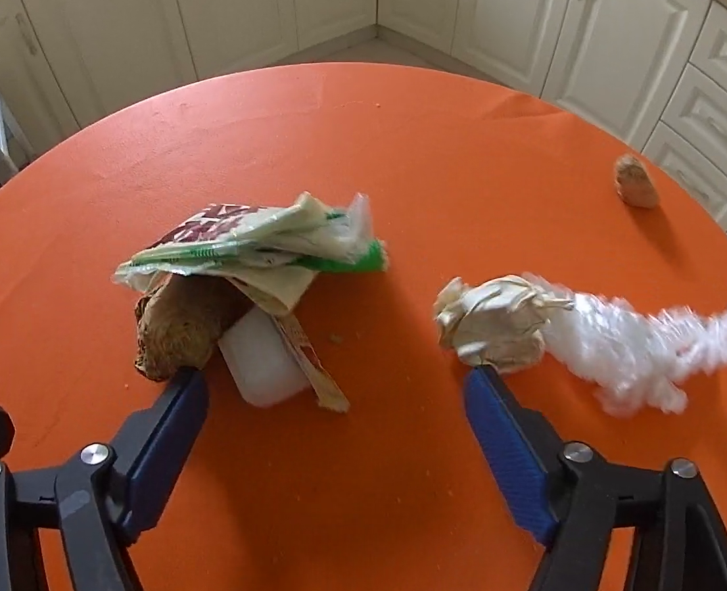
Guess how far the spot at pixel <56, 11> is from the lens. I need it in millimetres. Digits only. 653
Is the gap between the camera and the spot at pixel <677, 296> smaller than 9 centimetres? No
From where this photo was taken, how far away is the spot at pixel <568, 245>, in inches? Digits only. 6
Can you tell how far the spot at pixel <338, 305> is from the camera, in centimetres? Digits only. 15
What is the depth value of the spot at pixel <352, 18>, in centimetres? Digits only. 143
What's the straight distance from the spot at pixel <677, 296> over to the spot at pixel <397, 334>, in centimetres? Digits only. 14
